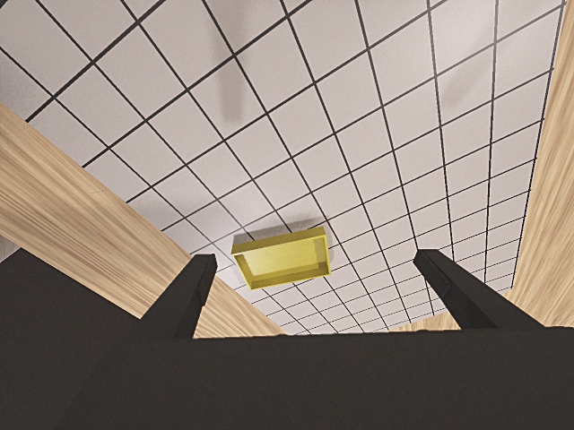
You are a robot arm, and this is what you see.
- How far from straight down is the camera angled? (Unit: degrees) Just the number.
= 36
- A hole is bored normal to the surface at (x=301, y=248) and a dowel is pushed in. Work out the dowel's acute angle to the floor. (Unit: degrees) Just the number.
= 90
